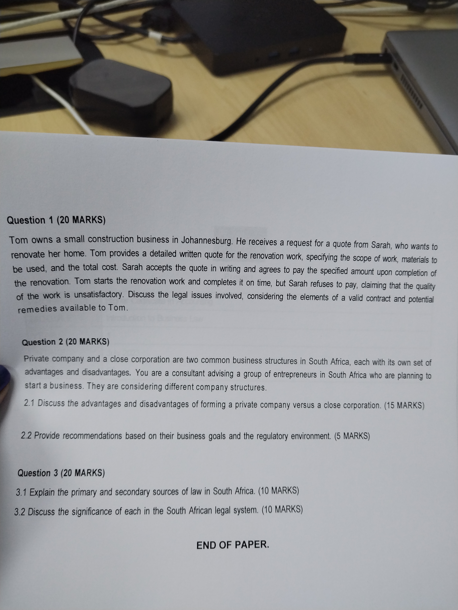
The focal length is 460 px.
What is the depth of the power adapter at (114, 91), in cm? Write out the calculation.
Opposite edges: (69, 78), (171, 112)
True size ≈ 9.3 cm
Size in the image = √((171 − 69)² + (112 − 78)²) = 108 px
Distance = focal length × true size ÷ size in the image = 460 × 9.3 ÷ 108 = 39.6 cm
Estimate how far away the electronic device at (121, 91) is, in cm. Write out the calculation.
Opposite edges: (70, 78), (172, 112)
True size ≈ 9.3 cm
Size in the image = √((172 − 70)² + (112 − 78)²) = 108 px
Distance = focal length × true size ÷ size in the image = 460 × 9.3 ÷ 108 = 39.6 cm
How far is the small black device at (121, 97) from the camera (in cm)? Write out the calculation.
Opposite edges: (70, 78), (172, 112)
True size ≈ 9.3 cm
Size in the image = √((172 − 70)² + (112 − 78)²) = 108 px
Distance = focal length × true size ÷ size in the image = 460 × 9.3 ÷ 108 = 39.6 cm
